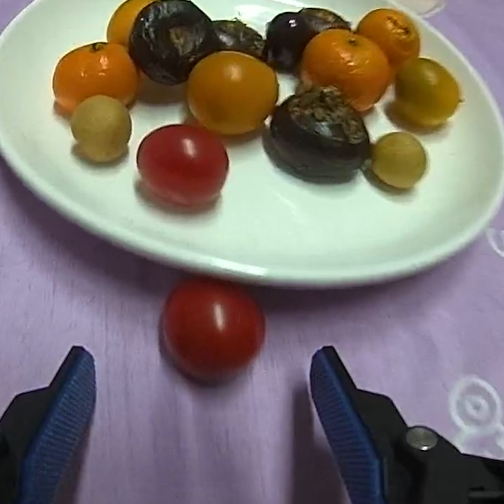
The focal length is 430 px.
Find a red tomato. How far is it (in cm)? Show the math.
Location: (211, 323)
Opposite edges: (162, 320), (262, 342)
Apparent size = sqrt((262 - 162)^2 + (342 - 320)^2) = 102 px
Actual size: about 2.9 cm
Depth = focal length * actual size / apparent size = 430 * 2.9 / 102 = 12.2 cm
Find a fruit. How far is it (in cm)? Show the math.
Location: (231, 89)
Opposite edges: (190, 75), (272, 111)
Apparent size = sqrt((272 - 190)^2 + (111 - 75)^2) = 90 px
Actual size: about 3.6 cm
Depth = focal length * actual size / apparent size = 430 * 3.6 / 90 = 17.2 cm
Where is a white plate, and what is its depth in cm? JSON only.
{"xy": [274, 229], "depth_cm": 15.8}
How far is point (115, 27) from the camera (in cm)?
19.0
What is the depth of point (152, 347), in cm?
13.6
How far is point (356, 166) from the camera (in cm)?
16.6
